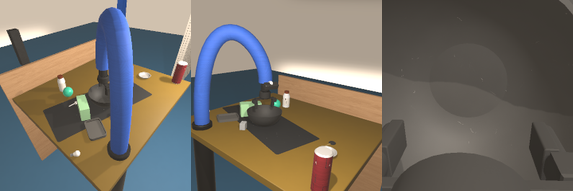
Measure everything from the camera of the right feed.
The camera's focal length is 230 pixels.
What is the distance between the spot at (x=480, y=122) and the bowl @ (x=467, y=65), measured point to point? Roughly 0.057 metres.
Measure the spot at (x=560, y=50) to the spot at (x=476, y=9), straight line. Looks like 0.067 metres.
Which object, the bowl @ (x=467, y=65) or the spot at (x=476, y=9), has more distance to the camera? The farther one is the bowl @ (x=467, y=65).
How far away does the spot at (x=560, y=50) sit from the point where this was shot? Somewhere near 0.165 metres.
